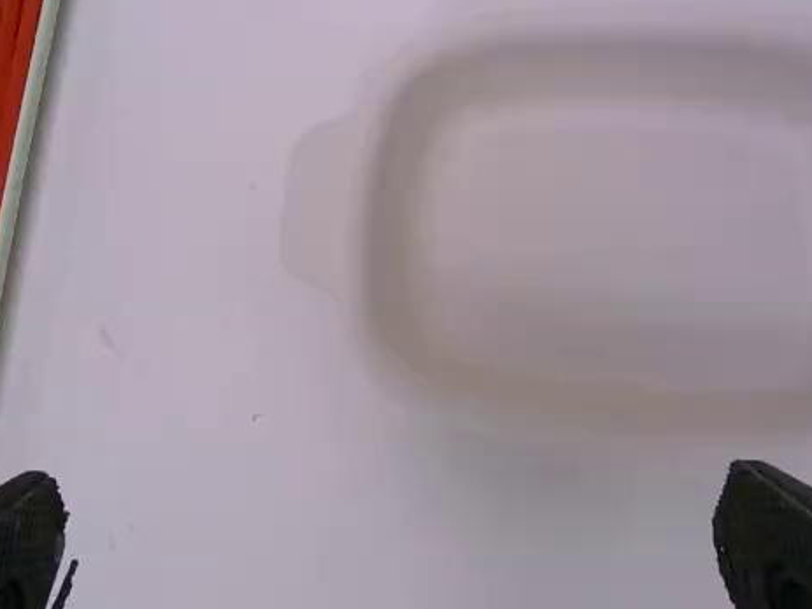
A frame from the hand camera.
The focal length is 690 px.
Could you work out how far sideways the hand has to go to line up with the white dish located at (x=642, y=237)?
Looks like 9.5cm to the right.

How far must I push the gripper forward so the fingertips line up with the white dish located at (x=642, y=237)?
About 16.8cm, forward only.

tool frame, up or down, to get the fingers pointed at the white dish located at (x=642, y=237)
Move the gripper down.

